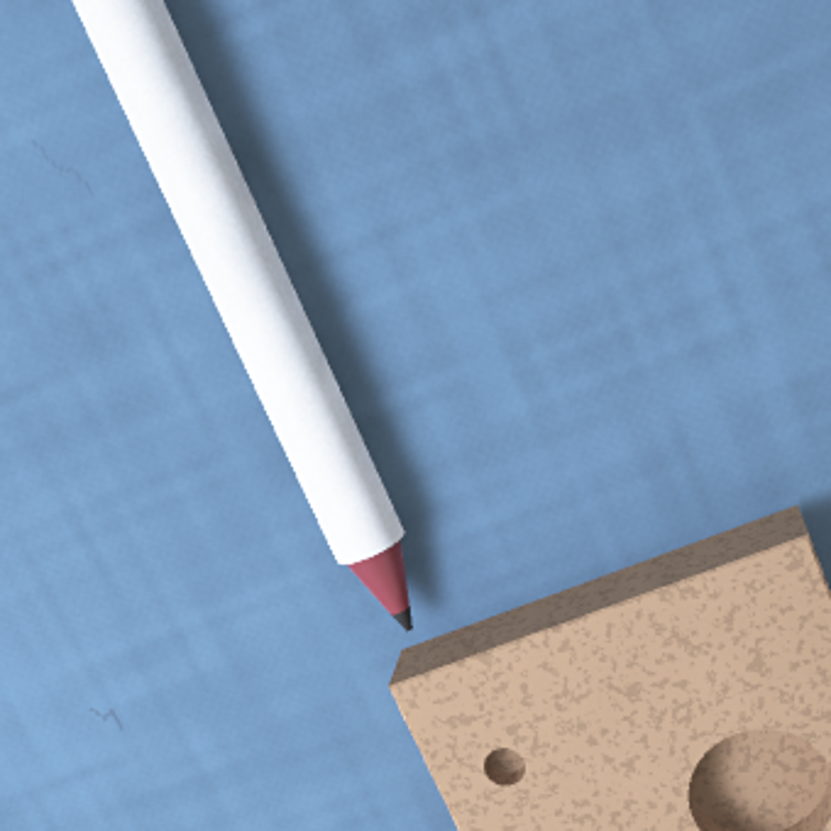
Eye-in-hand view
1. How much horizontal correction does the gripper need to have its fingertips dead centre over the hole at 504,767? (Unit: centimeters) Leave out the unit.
7
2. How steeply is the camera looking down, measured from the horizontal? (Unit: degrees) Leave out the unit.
73
